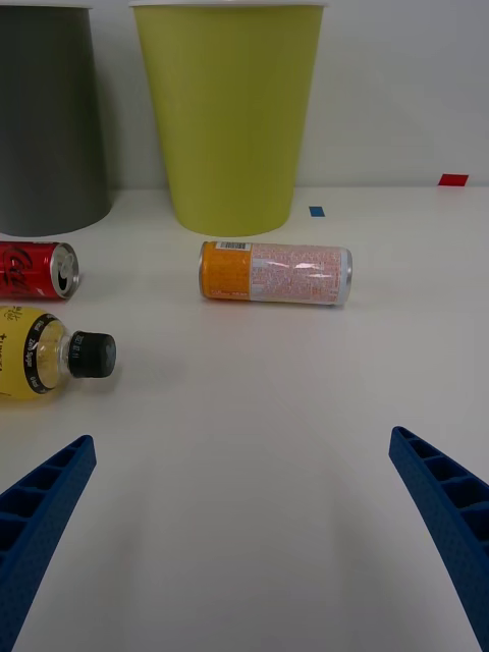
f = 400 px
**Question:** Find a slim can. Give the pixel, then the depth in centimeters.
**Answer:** (277, 272), 34.6 cm

